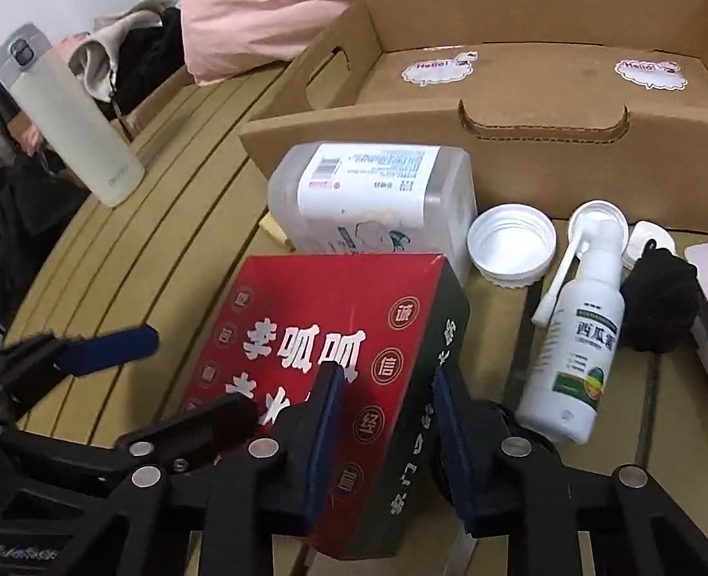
In camera coordinates, the spot at pixel column 374, row 118 has a depth of 6.4 inches.
Looking through the camera, the spot at pixel column 134, row 105 is about 22.6 inches away.
The camera's distance to the spot at pixel column 293, row 17 comes out to 13.0 inches.
Measured point to point, the spot at pixel column 226, row 385 and the spot at pixel column 324, row 53 are 9.4 inches apart.
The z-distance from the camera to the spot at pixel column 146, row 241 is 11.9 inches.
